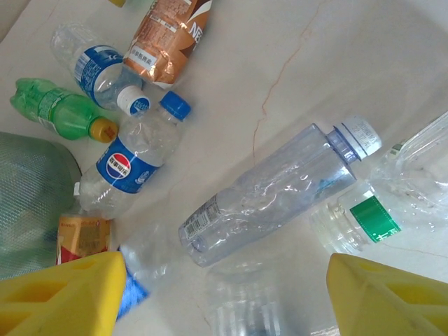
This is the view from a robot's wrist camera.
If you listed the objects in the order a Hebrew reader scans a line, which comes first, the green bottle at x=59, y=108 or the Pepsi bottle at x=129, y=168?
the Pepsi bottle
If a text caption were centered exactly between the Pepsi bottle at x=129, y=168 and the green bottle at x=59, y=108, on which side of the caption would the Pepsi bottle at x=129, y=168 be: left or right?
right
